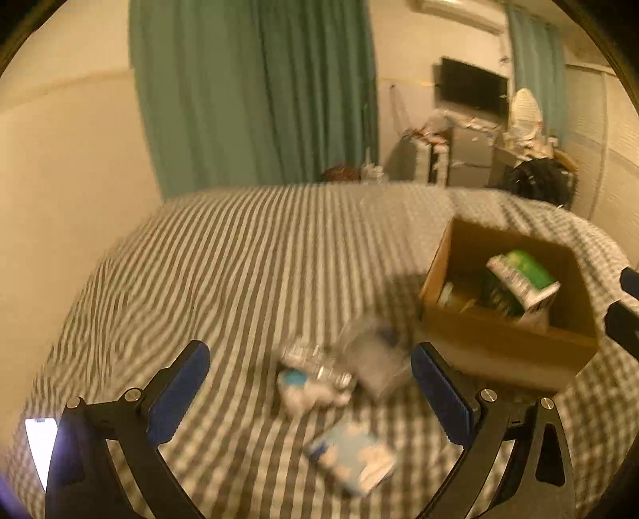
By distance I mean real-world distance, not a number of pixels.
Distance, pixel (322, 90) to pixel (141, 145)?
About 177.3 cm
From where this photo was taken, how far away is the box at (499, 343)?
About 16.6 cm
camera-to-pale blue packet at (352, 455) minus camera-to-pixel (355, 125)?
About -168.4 cm
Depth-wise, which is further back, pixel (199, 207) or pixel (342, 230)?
Pixel (199, 207)
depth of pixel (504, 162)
About 140.4 cm
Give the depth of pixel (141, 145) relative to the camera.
About 52.9 cm
